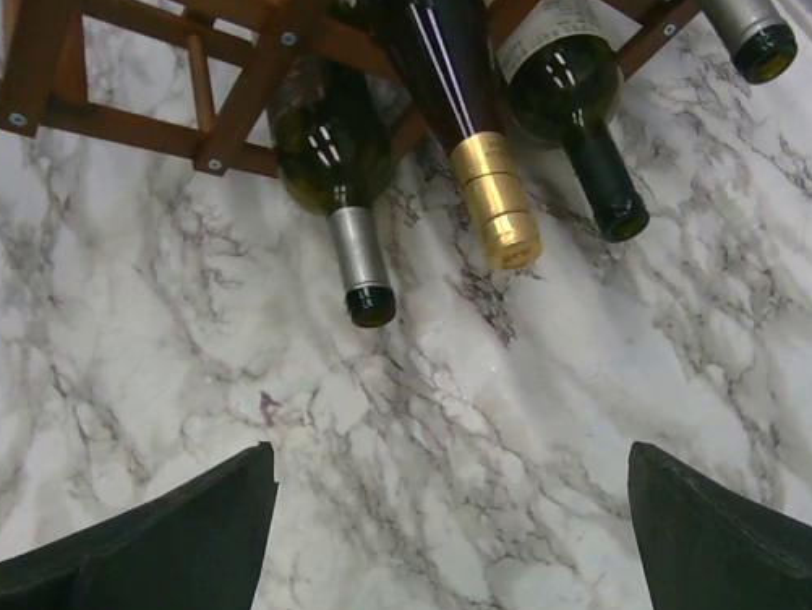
(1) To get the wine bottle at (430, 25) over to the wine rack at (41, 90), would it have to go right or left in the image?
Solution: Left
(2) Answer right or left: where is the black cap at (765, 55) relative to the olive-green bottle at (329, 133) in the photo?
Solution: Right
(3) Would the gripper fingertips undershoot the wine rack at (41, 90) given a forward move of 10 cm?
Solution: Yes
(4) To get the olive-green bottle at (329, 133) to the wine bottle at (430, 25), which way does it have to go in the frame: down or up?
Solution: Up
(5) gripper goes 50 cm forward, fingertips past the black cap at (765, 55)?
Solution: Yes
